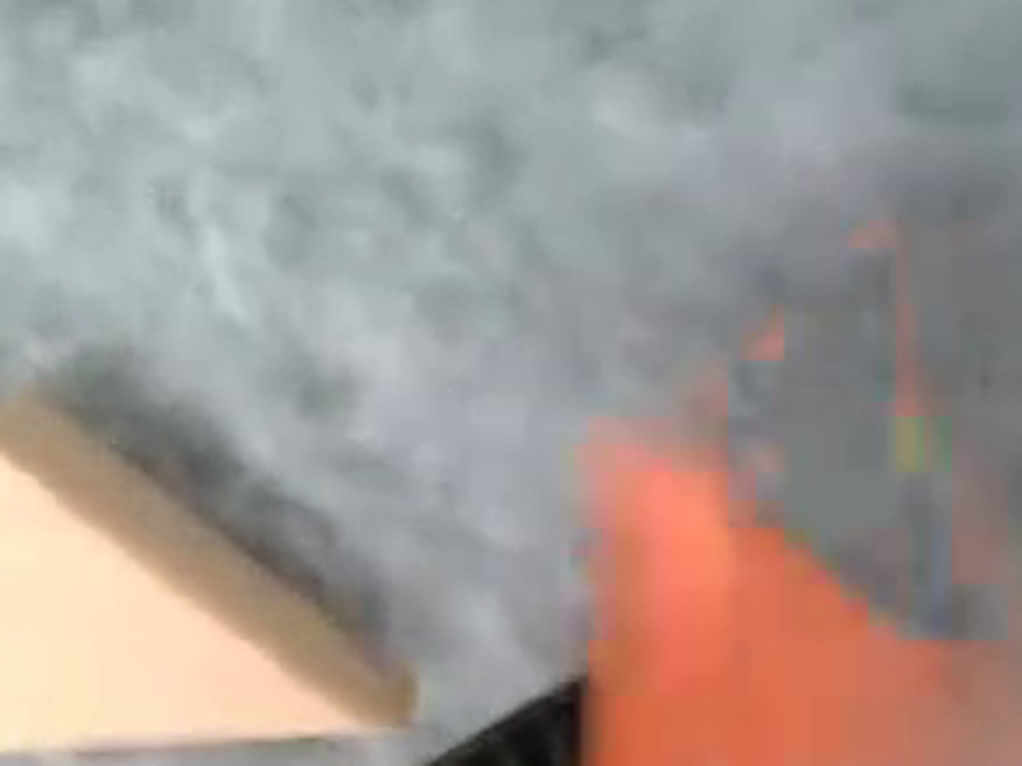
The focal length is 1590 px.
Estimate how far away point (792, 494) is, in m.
0.115
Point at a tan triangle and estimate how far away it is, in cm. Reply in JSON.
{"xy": [47, 610], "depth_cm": 11.1}
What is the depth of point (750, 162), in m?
0.106
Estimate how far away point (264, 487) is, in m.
0.116
